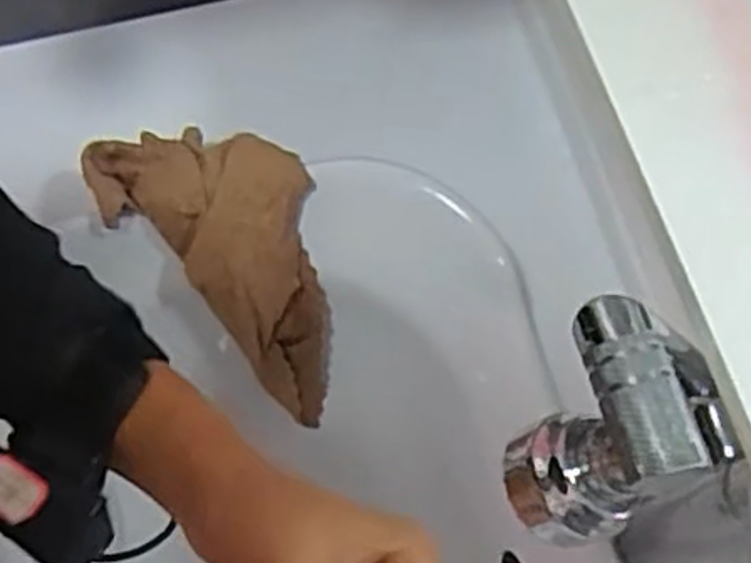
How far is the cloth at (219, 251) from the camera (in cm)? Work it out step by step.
Edges: (86, 145), (327, 396)
Real size ≈ 23.5 cm
Size in pixels = sqrt((327 - 86)^2 + (396 - 145)^2) = 348 px
Focal length ≈ 990 px
Distance = focal length * real size / size in pixels = 990 * 23.5 / 348 = 66.9 cm
